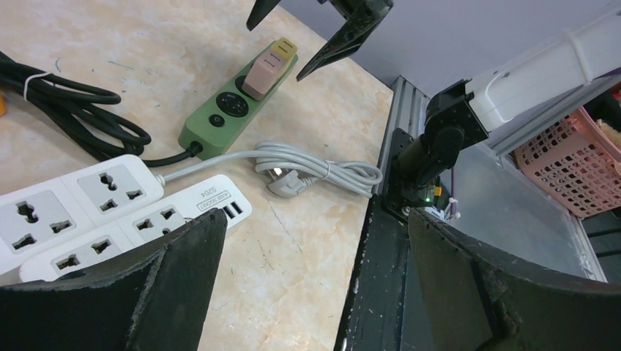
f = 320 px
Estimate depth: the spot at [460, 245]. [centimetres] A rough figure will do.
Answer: The estimated depth of the spot at [460, 245] from the camera is 10 centimetres.
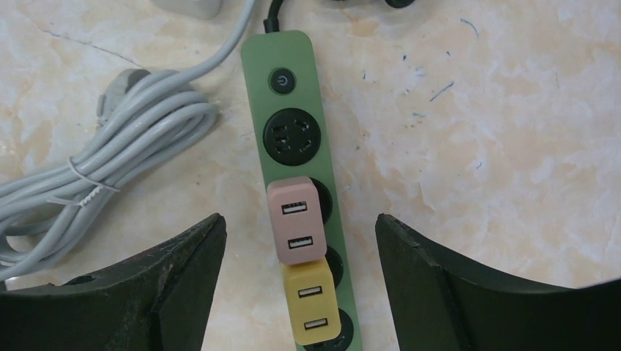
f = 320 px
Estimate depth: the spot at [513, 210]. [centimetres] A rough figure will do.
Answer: The estimated depth of the spot at [513, 210] from the camera is 26 centimetres.
